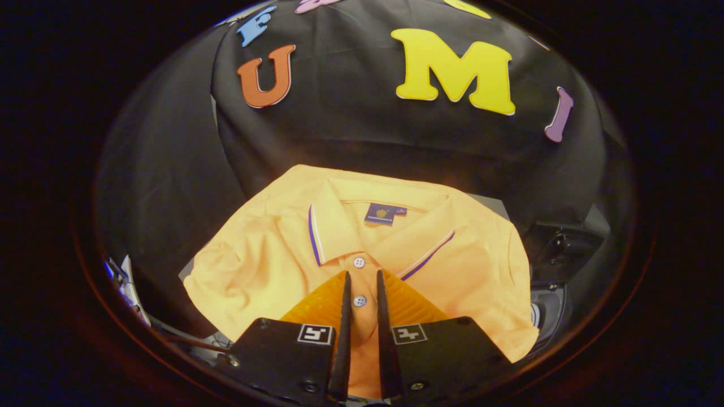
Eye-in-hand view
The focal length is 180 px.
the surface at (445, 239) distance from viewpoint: 6.9 inches
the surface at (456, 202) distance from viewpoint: 9.0 inches
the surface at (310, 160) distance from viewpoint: 24.8 inches
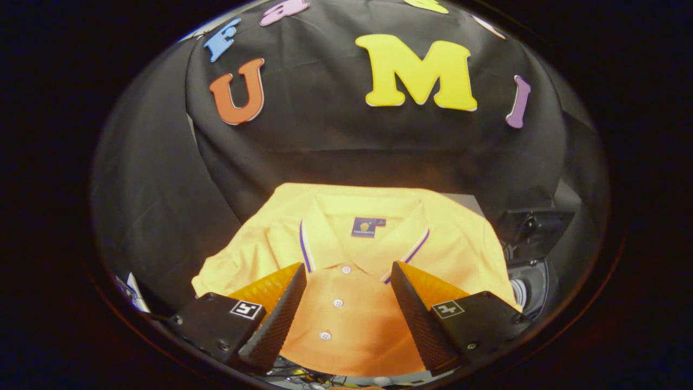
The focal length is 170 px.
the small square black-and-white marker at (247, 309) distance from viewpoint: 2.3 inches
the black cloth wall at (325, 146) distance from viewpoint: 22.2 inches
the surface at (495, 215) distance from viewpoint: 28.6 inches
